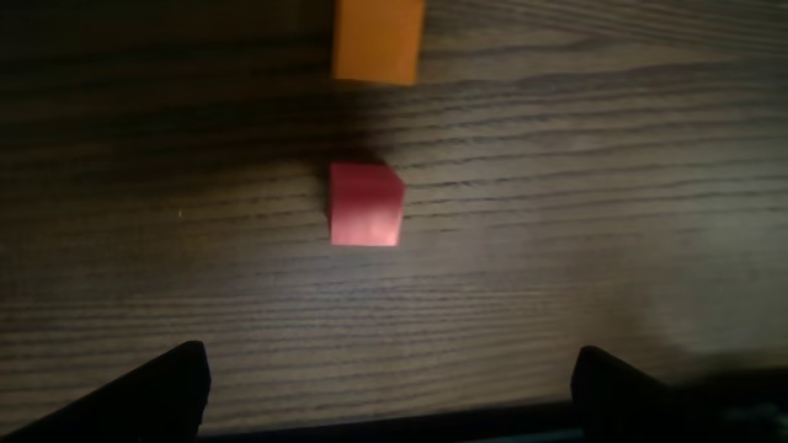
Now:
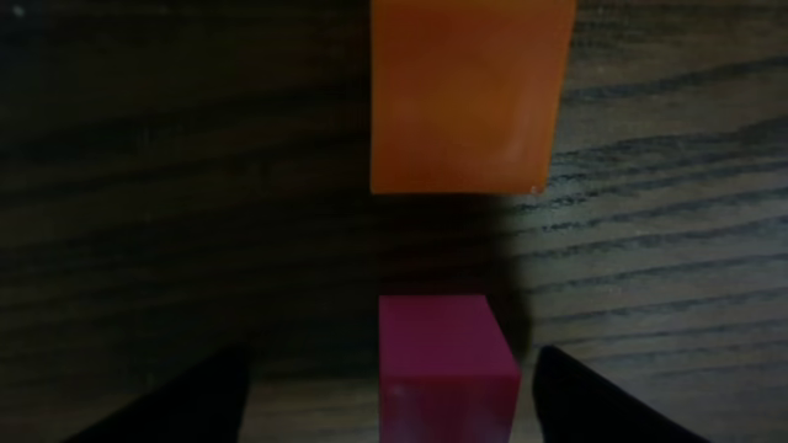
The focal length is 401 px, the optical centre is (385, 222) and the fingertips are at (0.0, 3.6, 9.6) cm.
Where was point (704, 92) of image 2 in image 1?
[499, 59]
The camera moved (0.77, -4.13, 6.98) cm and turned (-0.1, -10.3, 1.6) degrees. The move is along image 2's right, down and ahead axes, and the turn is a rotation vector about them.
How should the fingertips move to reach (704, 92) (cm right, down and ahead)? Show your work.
Same point in image 1: (499, 59)
Lens distortion: small
With the camera's turn undone = (499, 59) rotated by (0.1, 10.3, -1.6) degrees = (577, 42)
Parallax in x = 577 - 704 = -127 px
Pixels from centre = 577 - 385 = 192 px
Depth = (focal length × move right - pixels from centre × move ahead) / parallax = (401 × 0.77 - 192 × 6.98) / (-127) = (308.77 - 1340.16) / (-127) = -1031.39 / (-127) = 8.1 cm
Right of the camera ≈ 6.6 cm
Down from the camera ≈ -2.7 cm
Offset = (right, down, depth) - fingertips = (6.6, -2.7, 8.1) - (0.0, 3.6, 9.6) = (6.6, -6.3, -1.5) cm
If I closed now, would that point be between the fingertips? no
